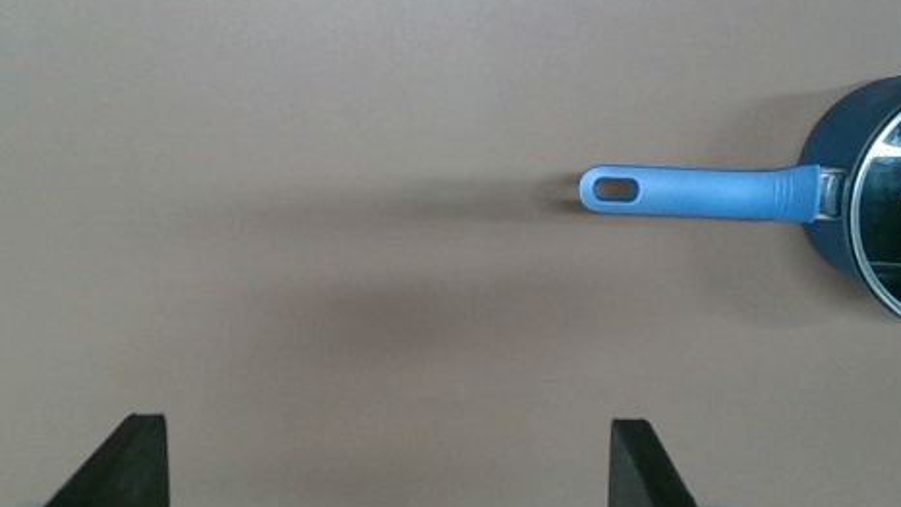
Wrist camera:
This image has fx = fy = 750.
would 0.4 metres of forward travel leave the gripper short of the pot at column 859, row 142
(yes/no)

No

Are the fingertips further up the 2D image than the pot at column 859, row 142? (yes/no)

No

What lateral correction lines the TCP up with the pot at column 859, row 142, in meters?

Right by 0.278 metres

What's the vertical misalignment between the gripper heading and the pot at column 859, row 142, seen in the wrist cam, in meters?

Up by 0.039 metres

